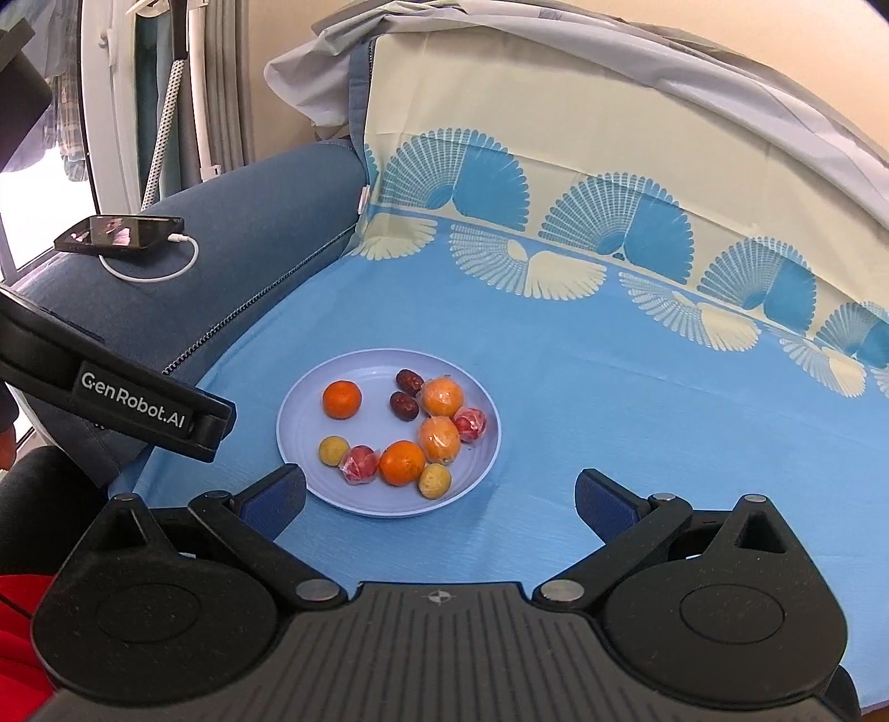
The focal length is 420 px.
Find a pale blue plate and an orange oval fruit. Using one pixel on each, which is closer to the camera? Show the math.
Pale blue plate: at (304, 422), depth ≈ 36.6 cm
Orange oval fruit: at (403, 462), depth ≈ 31.5 cm
Compare the depths: 31.5 < 36.6
Closer: orange oval fruit
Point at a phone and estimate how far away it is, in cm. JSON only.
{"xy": [115, 236], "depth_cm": 30.1}
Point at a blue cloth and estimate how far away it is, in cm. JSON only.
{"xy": [590, 382], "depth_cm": 44.9}
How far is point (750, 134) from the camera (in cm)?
46.0
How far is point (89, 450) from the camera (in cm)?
24.8
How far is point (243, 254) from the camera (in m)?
0.427
